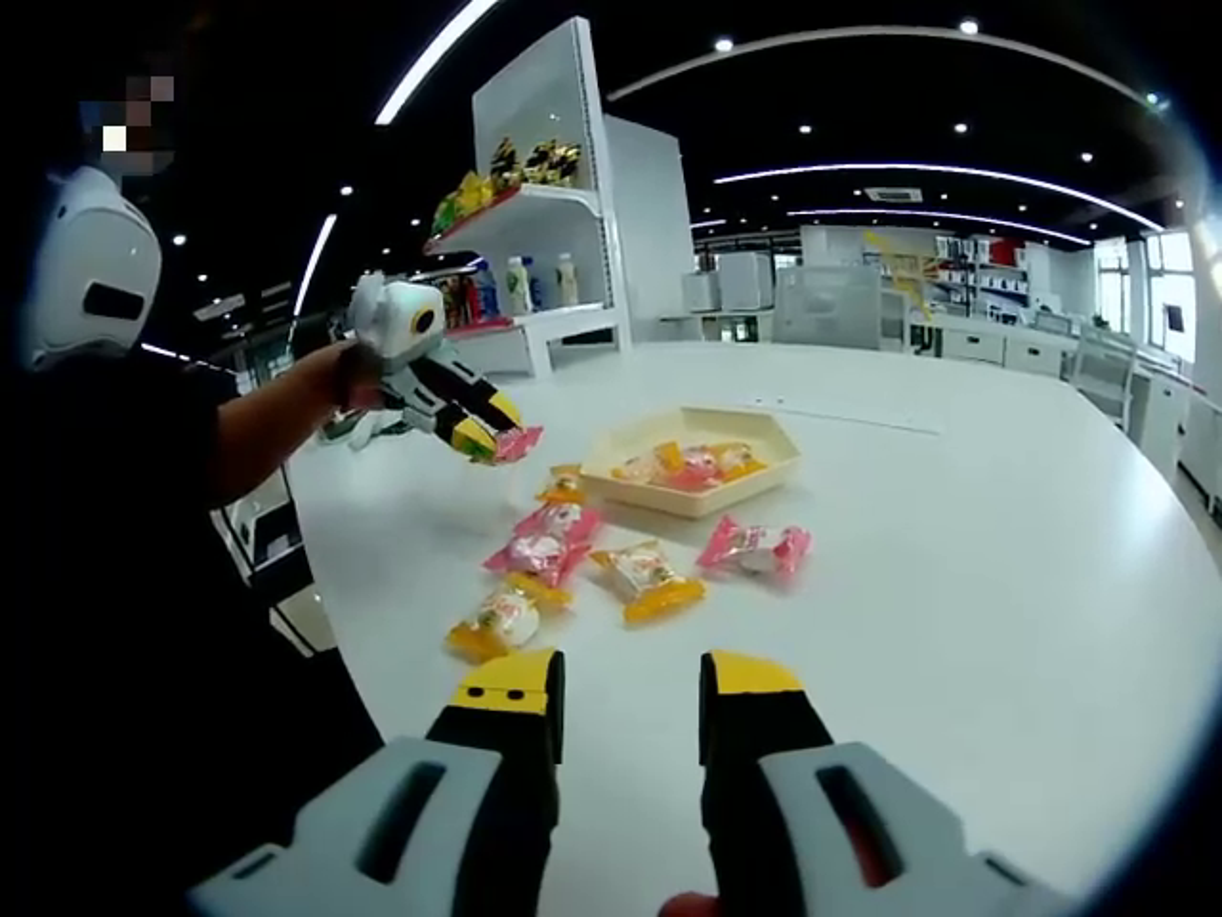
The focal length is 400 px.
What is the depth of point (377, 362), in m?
0.294
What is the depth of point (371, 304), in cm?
26.4
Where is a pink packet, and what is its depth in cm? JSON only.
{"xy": [757, 549], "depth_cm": 24.1}
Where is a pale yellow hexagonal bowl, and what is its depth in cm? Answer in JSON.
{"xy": [684, 425], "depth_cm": 48.3}
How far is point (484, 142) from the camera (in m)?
1.265
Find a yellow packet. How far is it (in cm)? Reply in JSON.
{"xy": [503, 621], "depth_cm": 20.7}
